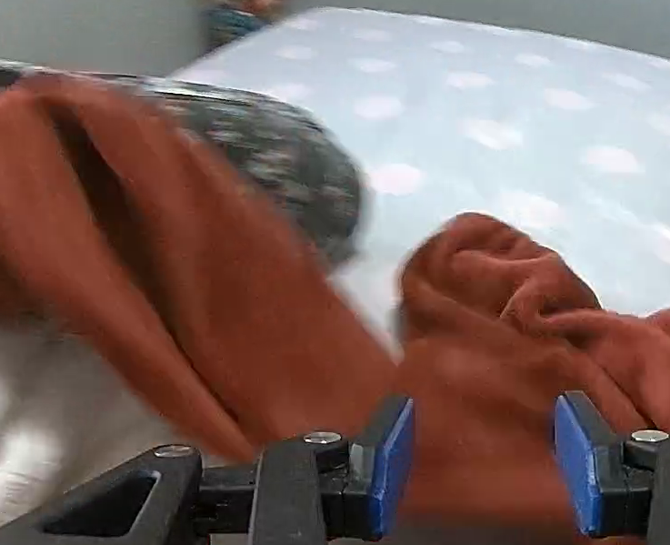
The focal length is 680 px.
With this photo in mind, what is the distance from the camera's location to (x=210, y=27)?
2227mm

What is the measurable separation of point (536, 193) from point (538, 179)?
3.4cm

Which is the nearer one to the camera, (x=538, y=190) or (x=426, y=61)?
(x=538, y=190)

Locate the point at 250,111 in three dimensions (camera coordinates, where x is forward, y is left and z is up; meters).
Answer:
(0.527, 0.071, 0.126)

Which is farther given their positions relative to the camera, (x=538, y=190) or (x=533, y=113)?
(x=533, y=113)

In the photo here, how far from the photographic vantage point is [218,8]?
7.145 feet

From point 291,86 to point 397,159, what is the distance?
0.28m

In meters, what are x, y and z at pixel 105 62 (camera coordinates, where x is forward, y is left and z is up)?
(1.871, 0.712, 0.604)

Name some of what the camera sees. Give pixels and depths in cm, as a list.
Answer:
- bed (668, 150): 76.8 cm

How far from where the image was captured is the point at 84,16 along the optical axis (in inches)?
68.77

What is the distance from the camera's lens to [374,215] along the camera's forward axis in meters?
0.64

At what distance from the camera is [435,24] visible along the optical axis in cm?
123.5

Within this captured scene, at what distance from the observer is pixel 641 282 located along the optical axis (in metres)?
0.54

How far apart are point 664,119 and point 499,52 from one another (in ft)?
1.11

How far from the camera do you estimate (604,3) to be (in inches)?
68.97

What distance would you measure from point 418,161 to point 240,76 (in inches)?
14.95

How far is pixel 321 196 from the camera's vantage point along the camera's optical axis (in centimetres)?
52.2
